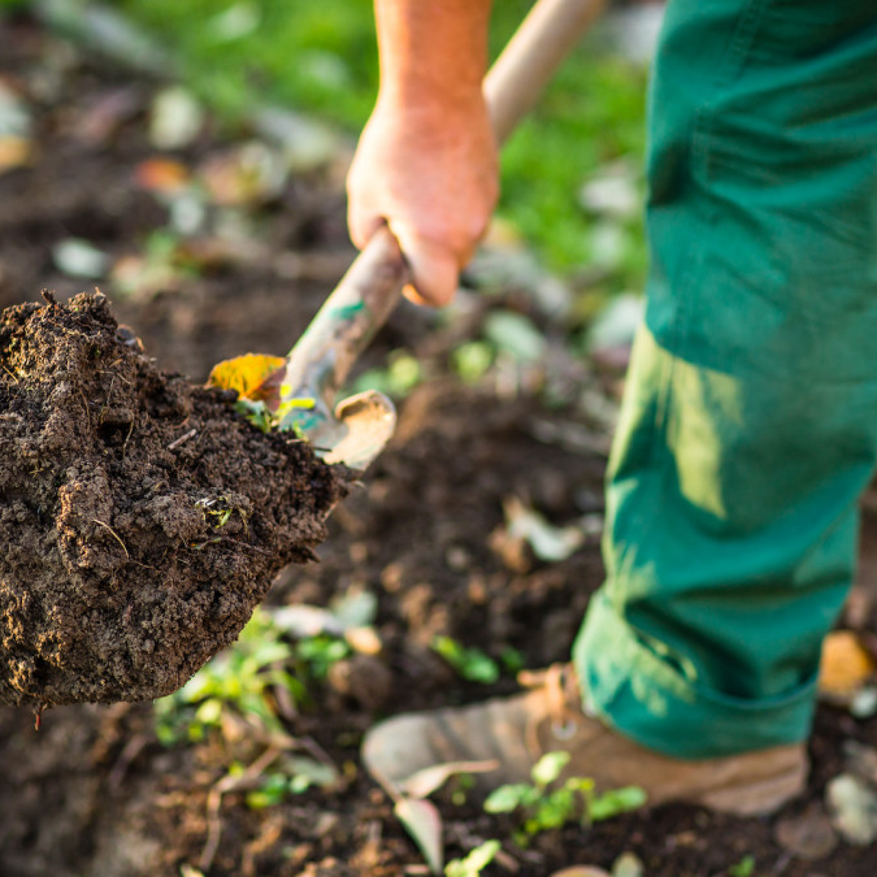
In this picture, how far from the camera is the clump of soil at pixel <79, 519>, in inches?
Measured from the camera, the clump of soil at pixel <79, 519> is 28.5 in away.
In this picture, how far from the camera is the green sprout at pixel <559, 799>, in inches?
Measured from the camera, the green sprout at pixel <559, 799> is 35.7 in away.
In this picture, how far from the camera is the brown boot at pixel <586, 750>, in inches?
Measured from the camera, the brown boot at pixel <586, 750> is 36.4 in away.
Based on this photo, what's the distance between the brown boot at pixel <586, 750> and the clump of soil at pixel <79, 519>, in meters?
The distance from the brown boot at pixel <586, 750> to the clump of soil at pixel <79, 519> is 0.380 m.
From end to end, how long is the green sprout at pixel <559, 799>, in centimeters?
End to end, the green sprout at pixel <559, 799> spans about 10.3 cm.
